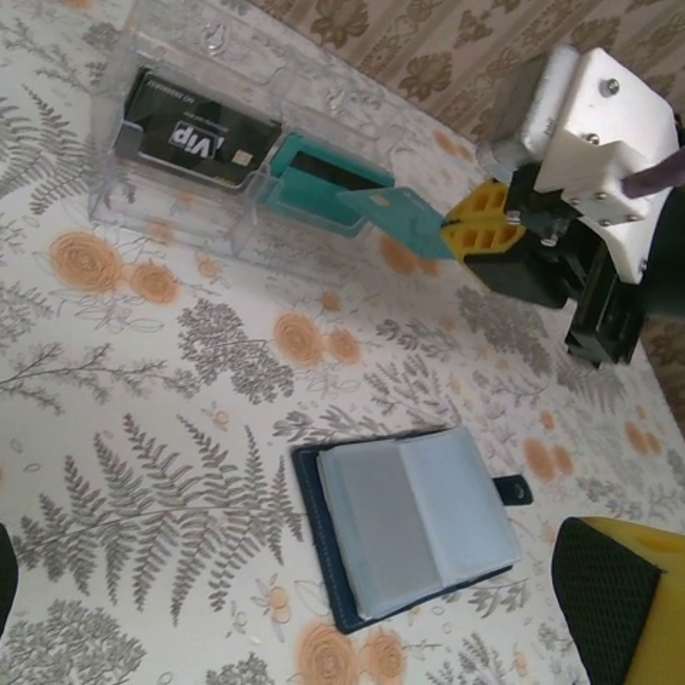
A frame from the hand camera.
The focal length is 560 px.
In order to align with the black card holder at (513, 488), should the arm translate left or right?
Answer:
Right
Along the gripper's pointing direction, would the black card holder at (513, 488) lie beyond a 17 centimeters advance?
Answer:
Yes
